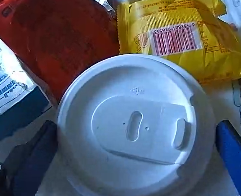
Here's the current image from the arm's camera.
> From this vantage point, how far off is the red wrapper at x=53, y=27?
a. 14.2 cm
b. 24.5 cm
a. 14.2 cm
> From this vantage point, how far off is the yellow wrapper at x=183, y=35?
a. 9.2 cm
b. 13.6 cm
b. 13.6 cm
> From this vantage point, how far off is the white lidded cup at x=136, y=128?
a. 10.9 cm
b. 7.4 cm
a. 10.9 cm
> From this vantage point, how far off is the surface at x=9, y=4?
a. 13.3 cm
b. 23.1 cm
a. 13.3 cm
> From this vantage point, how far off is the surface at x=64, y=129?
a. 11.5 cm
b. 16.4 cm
a. 11.5 cm
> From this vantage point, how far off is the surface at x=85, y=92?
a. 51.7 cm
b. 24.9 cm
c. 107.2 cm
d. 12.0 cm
d. 12.0 cm
